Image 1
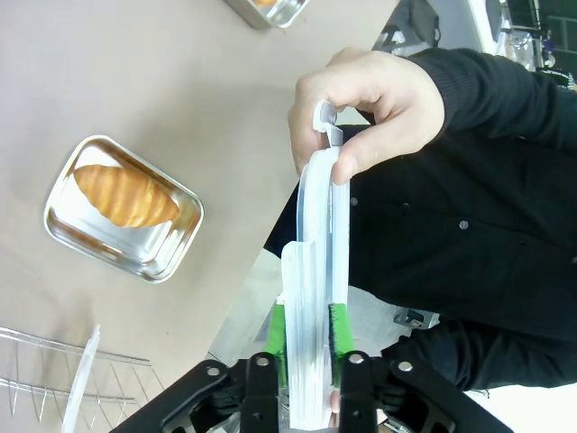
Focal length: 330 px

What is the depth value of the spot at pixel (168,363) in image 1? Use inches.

approximately 19.4 inches

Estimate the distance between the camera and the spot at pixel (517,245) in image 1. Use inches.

approximately 14.5 inches

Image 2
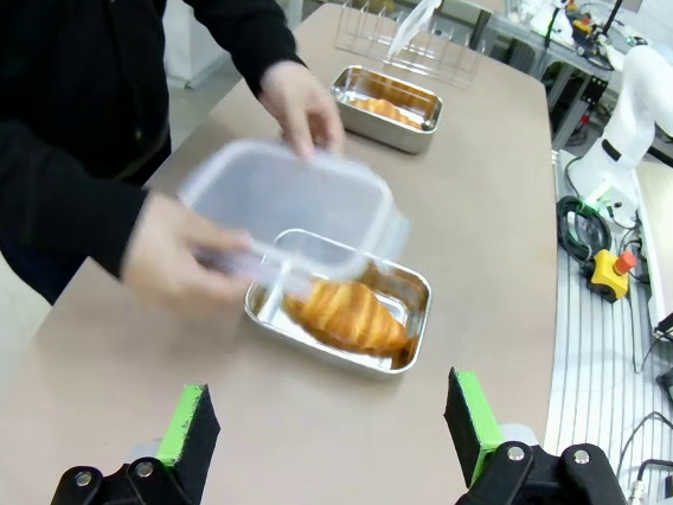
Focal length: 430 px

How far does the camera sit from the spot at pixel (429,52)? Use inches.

approximately 35.9 inches

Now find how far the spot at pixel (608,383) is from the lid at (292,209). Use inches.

approximately 25.8 inches

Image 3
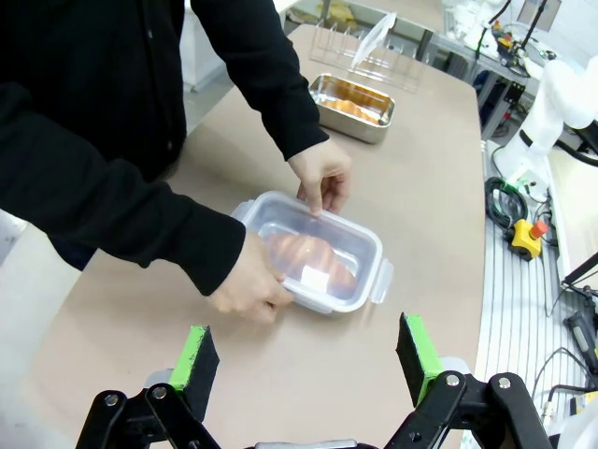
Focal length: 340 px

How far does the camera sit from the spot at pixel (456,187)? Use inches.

approximately 25.4 inches

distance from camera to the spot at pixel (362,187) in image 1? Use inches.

approximately 21.5 inches

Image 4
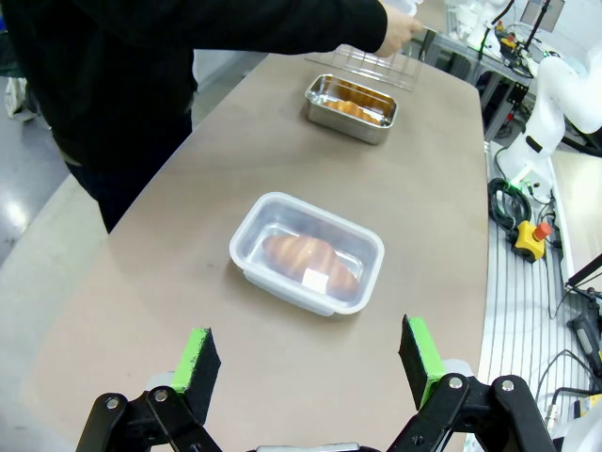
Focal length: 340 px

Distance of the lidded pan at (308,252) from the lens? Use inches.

approximately 18.5 inches

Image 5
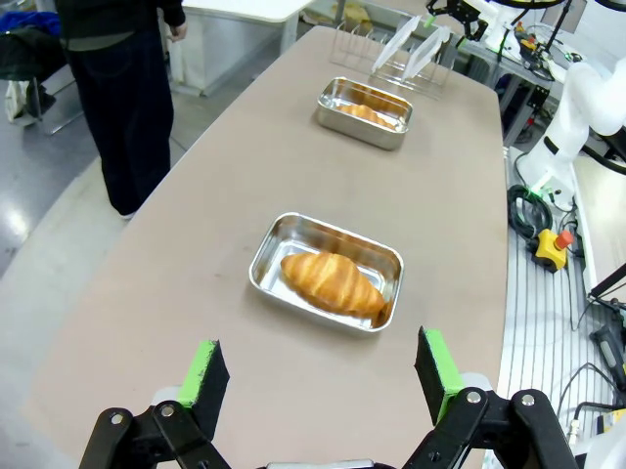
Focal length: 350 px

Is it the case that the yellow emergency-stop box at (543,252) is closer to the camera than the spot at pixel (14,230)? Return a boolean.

true

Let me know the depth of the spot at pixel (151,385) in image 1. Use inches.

approximately 18.9 inches

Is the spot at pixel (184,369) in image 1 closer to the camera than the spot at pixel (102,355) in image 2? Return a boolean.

false

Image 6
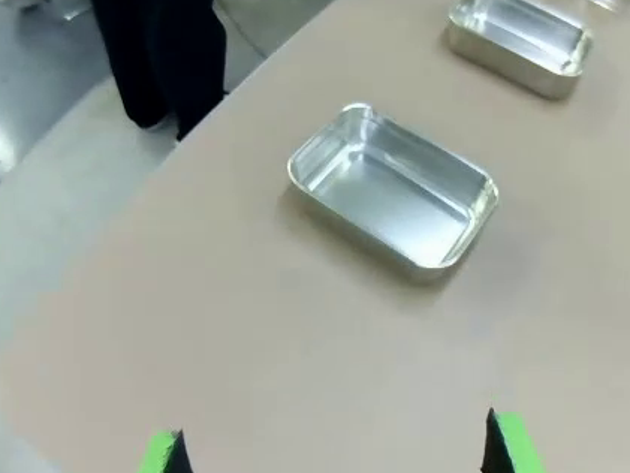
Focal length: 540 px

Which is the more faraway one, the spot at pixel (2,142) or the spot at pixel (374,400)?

the spot at pixel (2,142)

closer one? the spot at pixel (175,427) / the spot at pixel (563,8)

the spot at pixel (175,427)

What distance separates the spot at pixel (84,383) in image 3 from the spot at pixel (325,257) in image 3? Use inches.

approximately 14.8 inches

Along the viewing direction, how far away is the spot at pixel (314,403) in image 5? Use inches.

approximately 15.7 inches

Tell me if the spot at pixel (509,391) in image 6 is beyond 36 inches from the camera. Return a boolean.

false

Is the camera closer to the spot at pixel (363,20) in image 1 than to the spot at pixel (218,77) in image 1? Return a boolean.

false

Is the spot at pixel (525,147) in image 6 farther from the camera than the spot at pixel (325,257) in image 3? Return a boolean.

true

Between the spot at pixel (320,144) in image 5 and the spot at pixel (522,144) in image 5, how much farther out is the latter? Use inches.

approximately 57.1 inches

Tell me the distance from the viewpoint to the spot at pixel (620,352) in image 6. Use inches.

approximately 18.7 inches

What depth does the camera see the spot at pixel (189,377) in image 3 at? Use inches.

approximately 4.2 inches

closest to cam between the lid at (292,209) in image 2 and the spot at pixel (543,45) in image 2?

the lid at (292,209) in image 2

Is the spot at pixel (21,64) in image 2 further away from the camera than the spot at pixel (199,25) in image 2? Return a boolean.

false

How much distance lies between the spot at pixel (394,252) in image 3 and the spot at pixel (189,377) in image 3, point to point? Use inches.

approximately 18.6 inches

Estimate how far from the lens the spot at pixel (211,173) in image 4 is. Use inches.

approximately 22.4 inches

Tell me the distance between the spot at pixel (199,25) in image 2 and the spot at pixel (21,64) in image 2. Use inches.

approximately 73.5 inches

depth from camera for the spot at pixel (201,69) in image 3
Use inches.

approximately 80.3 inches

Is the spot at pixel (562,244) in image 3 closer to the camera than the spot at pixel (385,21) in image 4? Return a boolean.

false

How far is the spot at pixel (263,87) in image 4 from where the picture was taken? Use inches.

approximately 28.8 inches

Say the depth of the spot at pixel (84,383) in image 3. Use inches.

approximately 13.7 inches

